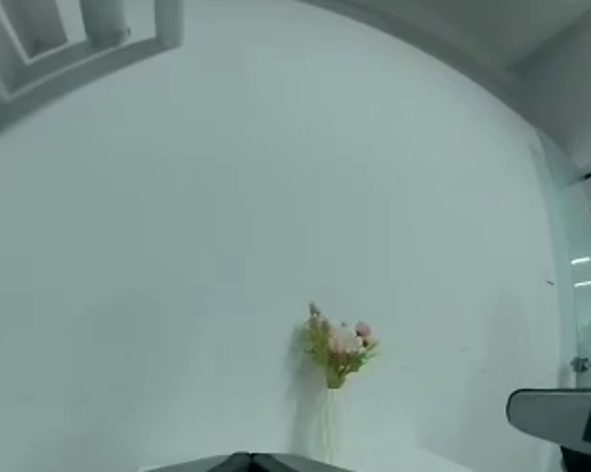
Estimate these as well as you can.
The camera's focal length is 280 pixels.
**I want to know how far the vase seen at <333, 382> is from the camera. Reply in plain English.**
The depth of the vase seen at <333, 382> is 0.571 metres.

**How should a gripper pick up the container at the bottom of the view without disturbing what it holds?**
Grip its body gently and keep it upright

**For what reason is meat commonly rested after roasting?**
To help it retain its juices

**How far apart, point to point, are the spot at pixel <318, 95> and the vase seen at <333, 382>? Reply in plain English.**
The Euclidean distance from the spot at pixel <318, 95> to the vase seen at <333, 382> measures 0.914 metres.

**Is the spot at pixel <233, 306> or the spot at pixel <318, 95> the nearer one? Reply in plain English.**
Looking at the spot at pixel <233, 306> and the spot at pixel <318, 95>, the camera sits closer to the spot at pixel <233, 306>.

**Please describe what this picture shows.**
The picture shows a wide-angle view of a pale wall with a small bouquet of pink flowers and green foliage in a white vase near the bottom, and part of a grey object at the lower right.

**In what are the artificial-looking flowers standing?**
In a white vase

